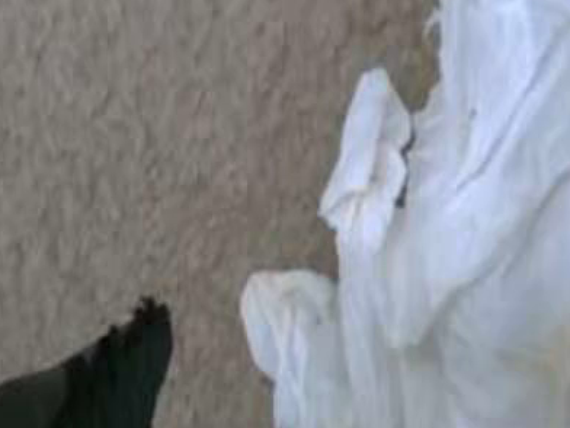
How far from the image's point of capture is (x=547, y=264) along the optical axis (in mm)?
117

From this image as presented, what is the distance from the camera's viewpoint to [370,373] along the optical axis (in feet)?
0.414

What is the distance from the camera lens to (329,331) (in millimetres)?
135

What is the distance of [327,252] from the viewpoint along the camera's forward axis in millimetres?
169

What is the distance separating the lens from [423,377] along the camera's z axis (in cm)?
12.2

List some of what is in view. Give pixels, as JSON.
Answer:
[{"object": "crumpled white tissue", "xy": [519, 367]}]
